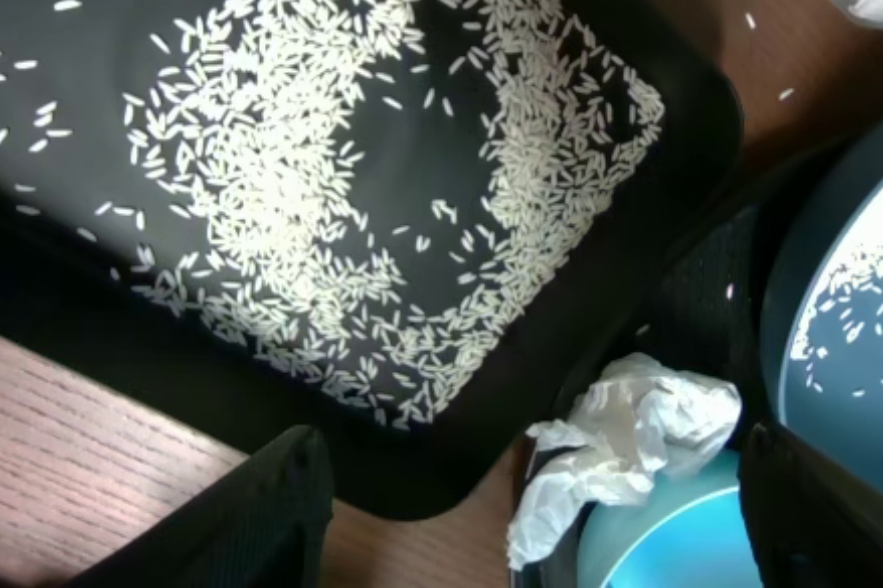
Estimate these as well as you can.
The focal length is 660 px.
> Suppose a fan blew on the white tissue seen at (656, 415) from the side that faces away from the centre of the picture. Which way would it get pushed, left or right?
left
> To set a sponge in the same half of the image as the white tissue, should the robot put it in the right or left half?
right
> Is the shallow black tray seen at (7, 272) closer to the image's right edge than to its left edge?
no
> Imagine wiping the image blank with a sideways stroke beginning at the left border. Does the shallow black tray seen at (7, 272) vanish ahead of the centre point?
yes
